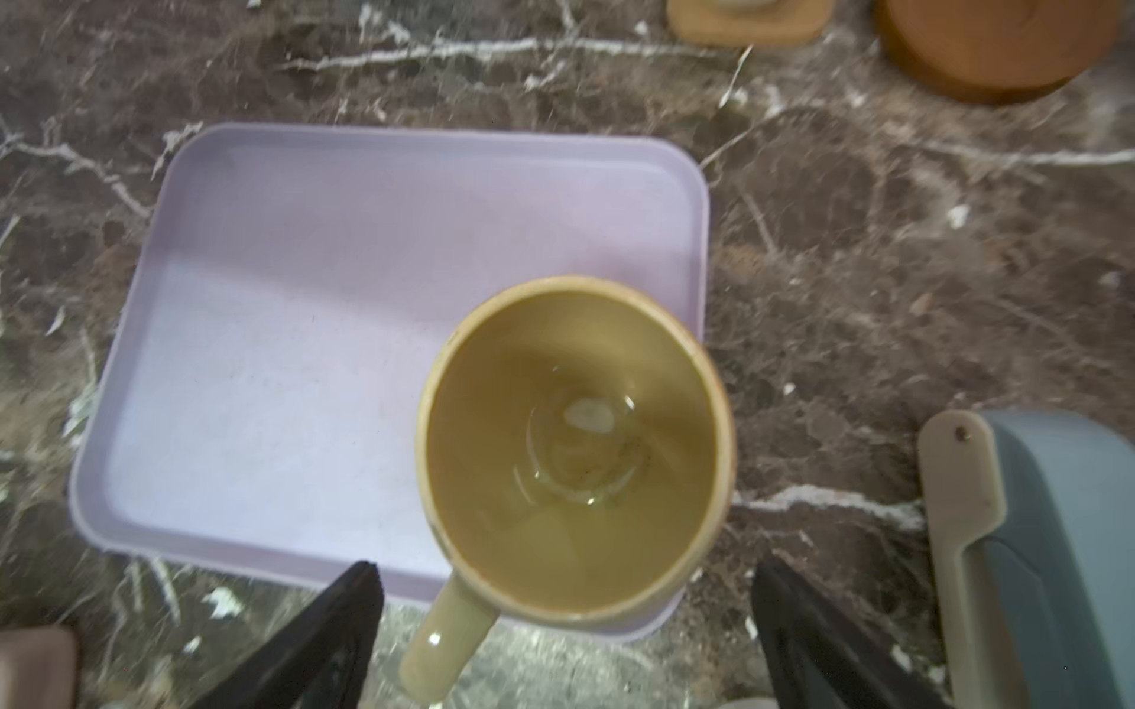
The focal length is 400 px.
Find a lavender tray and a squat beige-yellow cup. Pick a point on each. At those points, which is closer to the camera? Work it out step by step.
Lavender tray: pixel (276, 368), depth ~ 21.5 cm
Squat beige-yellow cup: pixel (574, 448), depth ~ 18.2 cm
Depths: 18.2 < 21.5
Answer: squat beige-yellow cup
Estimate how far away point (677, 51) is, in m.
0.230
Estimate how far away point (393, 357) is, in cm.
20.9
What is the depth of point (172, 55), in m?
0.269
